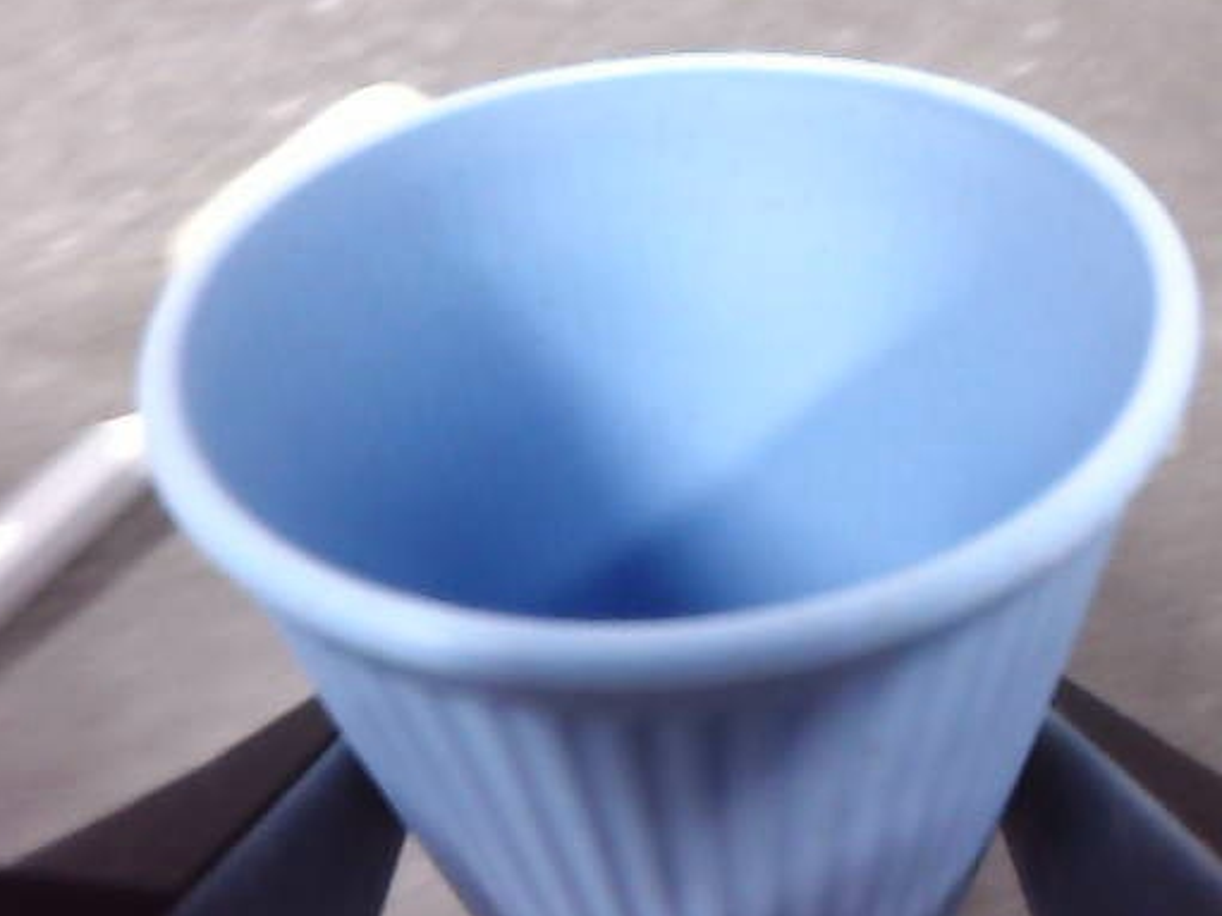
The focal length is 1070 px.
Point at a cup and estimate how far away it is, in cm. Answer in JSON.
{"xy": [670, 429], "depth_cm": 13.0}
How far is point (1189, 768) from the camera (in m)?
0.099
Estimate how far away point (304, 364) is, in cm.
9.5
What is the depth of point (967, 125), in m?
0.097
